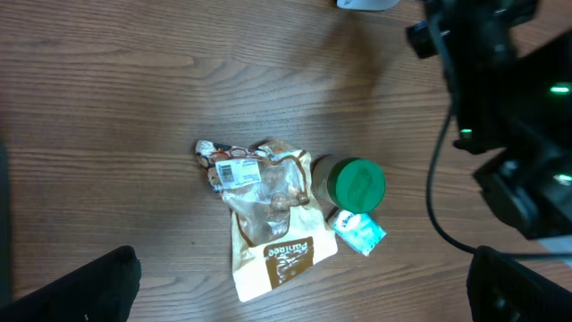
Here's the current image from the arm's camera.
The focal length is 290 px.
- I need the width of the jar lid.
- Approximately 7.0 cm
- Next: overall length of the white barcode label at x=239, y=173.
- Approximately 4.8 cm
- Judging by the image, how wide do you think the white barcode label at x=239, y=173 is?
- Approximately 3.5 cm
